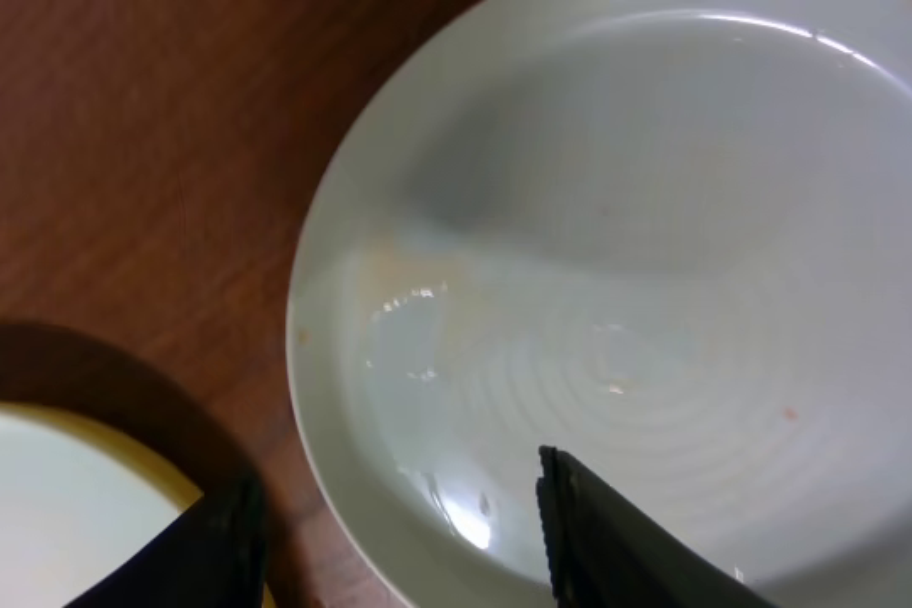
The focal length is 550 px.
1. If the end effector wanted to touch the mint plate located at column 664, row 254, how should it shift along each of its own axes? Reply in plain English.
Looks like 7.1 cm to the right, 2.4 cm up and 6.2 cm forward.
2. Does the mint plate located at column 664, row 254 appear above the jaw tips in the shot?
Yes.
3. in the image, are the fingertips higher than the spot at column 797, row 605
Yes.
